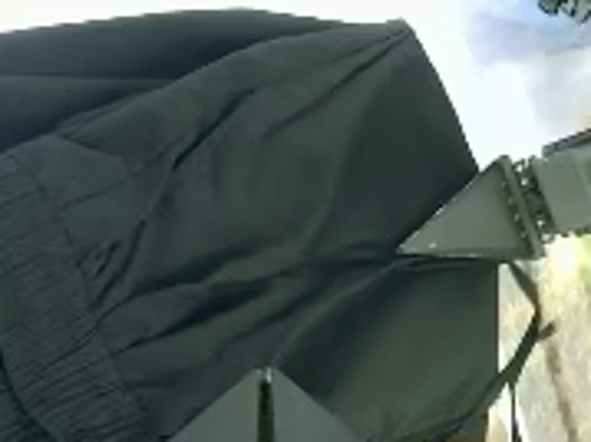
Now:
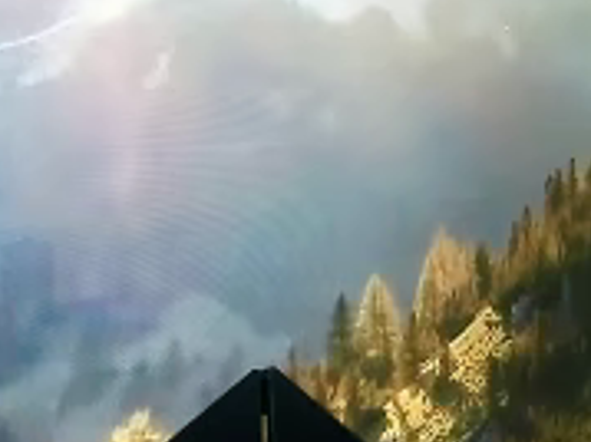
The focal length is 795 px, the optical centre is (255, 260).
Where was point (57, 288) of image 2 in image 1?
out of view
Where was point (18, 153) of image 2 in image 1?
out of view
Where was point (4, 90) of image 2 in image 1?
out of view
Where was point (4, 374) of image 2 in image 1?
out of view
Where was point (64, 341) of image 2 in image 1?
out of view
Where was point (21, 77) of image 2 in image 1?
out of view
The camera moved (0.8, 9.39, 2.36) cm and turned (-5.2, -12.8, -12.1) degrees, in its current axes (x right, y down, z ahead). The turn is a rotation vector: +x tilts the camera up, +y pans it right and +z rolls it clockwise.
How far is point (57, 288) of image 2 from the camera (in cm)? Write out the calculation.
In image 1: out of view, so can't triangulate
Estimated depth ≈ 35.5 cm
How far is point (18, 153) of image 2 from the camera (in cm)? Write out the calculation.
In image 1: out of view, so can't triangulate
Estimated depth ≈ 35.2 cm
